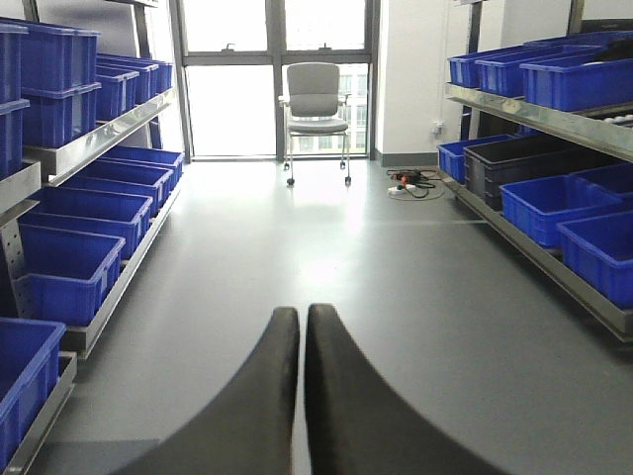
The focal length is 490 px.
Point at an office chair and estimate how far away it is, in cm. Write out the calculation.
Location: (316, 104)
Opposite edges: (287, 124), (346, 122)
Span in pixels = sqrt((346 - 287)^2 + (124 - 122)^2) = 59 px
Actual span: about 49.0 cm
Distance from the camera = focal length * actual span / span in pixels = 490 * 49.0 / 59 = 406.9 cm
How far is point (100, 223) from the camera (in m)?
1.854
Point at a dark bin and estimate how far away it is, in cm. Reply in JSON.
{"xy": [514, 163], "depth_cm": 236.7}
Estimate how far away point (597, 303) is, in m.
1.625
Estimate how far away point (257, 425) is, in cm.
6.9
